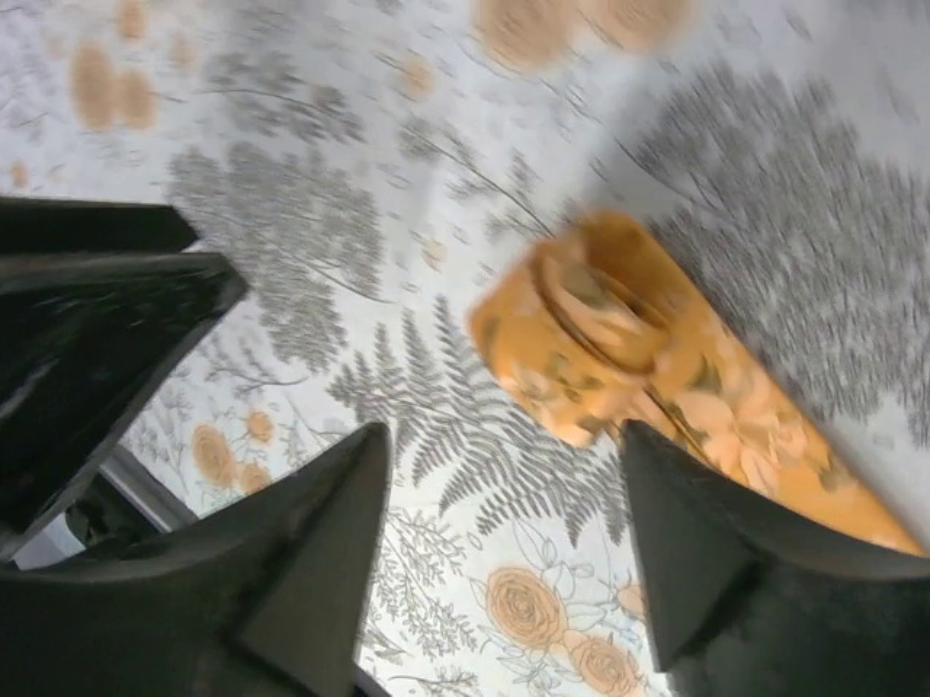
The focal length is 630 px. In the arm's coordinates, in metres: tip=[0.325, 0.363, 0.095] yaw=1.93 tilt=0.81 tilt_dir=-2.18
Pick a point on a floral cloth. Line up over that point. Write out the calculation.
Floral cloth: pixel (602, 337)
Spot straight below the gripper: (590, 382)
Gap right in the picture ≈ 0.004 m
Gap up in the picture ≈ 0.014 m
Picture right, in the arm's axes = (cos(yaw), sin(yaw)) = (cos(1.93), sin(1.93)) = (-0.352, 0.936)
Picture up, in the arm's axes = (-sin(yaw), cos(yaw)) = (-0.936, -0.352)
Move = gap right × picture right + gap up × picture up = 0.004 × (-0.352, 0.936) + 0.014 × (-0.936, -0.352) = (-0.015, -0.001) m
New position = tip + move = (0.325, 0.363) + (-0.015, -0.001) = (0.310, 0.362) m
Distance to move = √((-0.015)² + (-0.001)²) = 0.015 m
Lined up already (within 0.02 m)? 0.015 < 0.02, so yes
